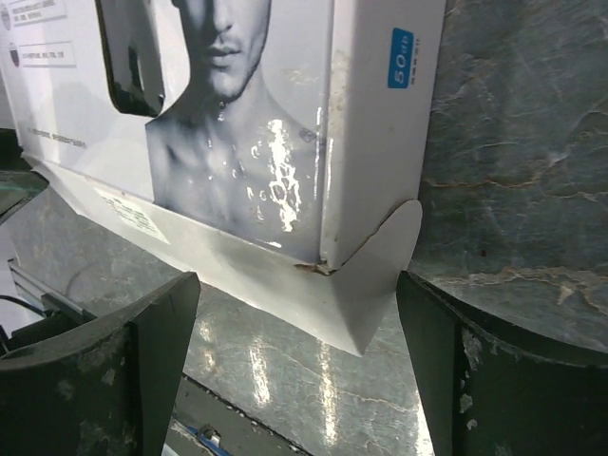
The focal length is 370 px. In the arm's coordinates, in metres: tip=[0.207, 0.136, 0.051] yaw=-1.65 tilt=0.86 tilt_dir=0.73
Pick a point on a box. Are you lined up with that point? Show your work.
Box: at (241, 137)
Going straight down, the gripper lands at: (297, 280)
Offset right in the image ≈ -0.002 m
Offset up in the image ≈ 0.057 m
Image right, in the arm's axes = (cos(yaw), sin(yaw)) = (cos(-1.65), sin(-1.65)) = (-0.079, -0.997)
Image up, in the arm's axes = (-sin(yaw), cos(yaw)) = (0.997, -0.079)
Move = offset right × image right + offset up × image up = -0.002 × (-0.079, -0.997) + 0.057 × (0.997, -0.079) = (0.057, -0.003) m
Target = tip + move = (0.207, 0.136) + (0.057, -0.003) = (0.264, 0.133) m
Distance to move = √(0.057² + (-0.003)²) = 0.057 m
Lined up (within 0.02 m)? 0.057 ≥ 0.02, so no
